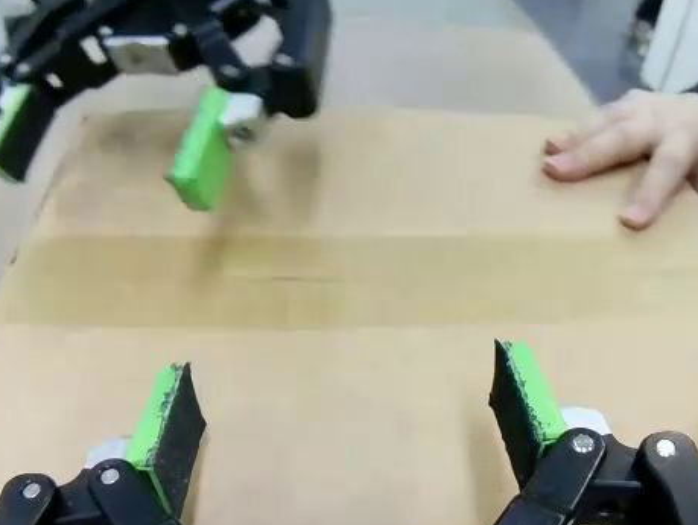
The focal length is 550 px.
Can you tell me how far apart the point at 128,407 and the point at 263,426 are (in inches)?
1.61

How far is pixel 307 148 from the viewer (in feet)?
0.864

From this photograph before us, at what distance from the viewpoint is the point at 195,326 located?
0.183 meters

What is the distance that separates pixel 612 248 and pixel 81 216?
232 mm

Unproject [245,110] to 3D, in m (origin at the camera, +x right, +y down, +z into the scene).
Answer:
(-0.034, -0.050, 0.177)

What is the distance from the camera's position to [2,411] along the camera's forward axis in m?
0.139

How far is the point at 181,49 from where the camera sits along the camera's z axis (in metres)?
0.198

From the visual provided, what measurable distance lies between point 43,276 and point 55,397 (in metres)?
0.063

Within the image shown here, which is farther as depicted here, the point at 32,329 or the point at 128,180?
the point at 128,180

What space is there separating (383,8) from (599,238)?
9.082 feet

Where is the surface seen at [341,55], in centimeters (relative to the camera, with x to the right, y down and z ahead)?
(-0.7, -22.2, 56.6)

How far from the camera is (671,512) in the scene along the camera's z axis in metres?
0.075

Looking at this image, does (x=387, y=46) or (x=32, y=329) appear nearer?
(x=32, y=329)

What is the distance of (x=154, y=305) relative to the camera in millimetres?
185

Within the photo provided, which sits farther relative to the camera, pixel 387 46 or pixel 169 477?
pixel 387 46

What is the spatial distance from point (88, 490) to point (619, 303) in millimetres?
205

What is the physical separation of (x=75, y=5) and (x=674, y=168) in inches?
12.20

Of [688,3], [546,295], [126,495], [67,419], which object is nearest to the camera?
[126,495]

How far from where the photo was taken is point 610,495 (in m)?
0.088

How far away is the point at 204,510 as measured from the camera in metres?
0.130

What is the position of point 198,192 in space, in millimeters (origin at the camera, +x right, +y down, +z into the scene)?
(-48, -22, 171)

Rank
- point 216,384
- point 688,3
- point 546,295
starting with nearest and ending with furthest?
point 216,384 < point 546,295 < point 688,3

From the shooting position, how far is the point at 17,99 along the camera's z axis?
191 mm
